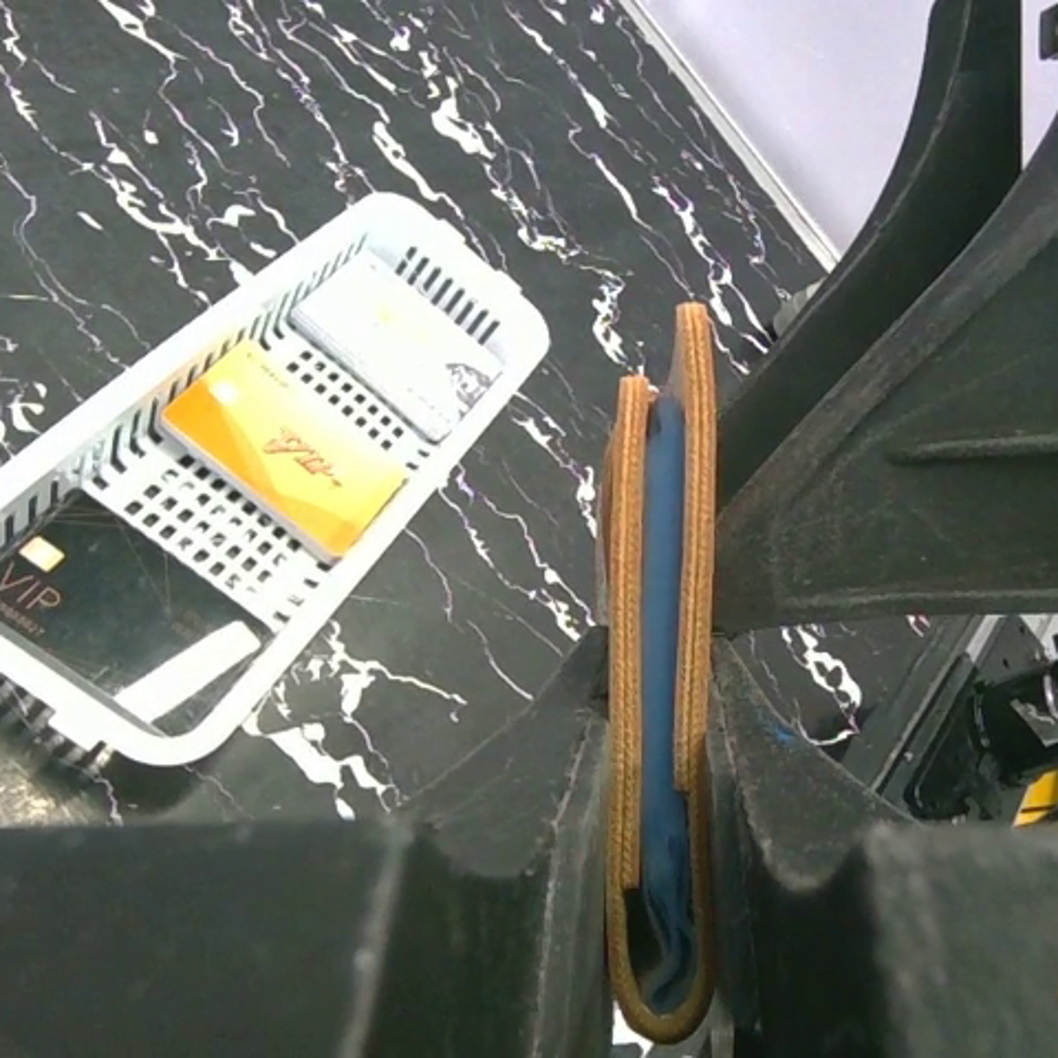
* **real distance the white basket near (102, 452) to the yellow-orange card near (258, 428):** 5.8 centimeters
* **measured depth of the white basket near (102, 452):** 34.0 centimeters
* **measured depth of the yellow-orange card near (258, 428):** 38.0 centimeters
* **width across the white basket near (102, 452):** 10.9 centimeters
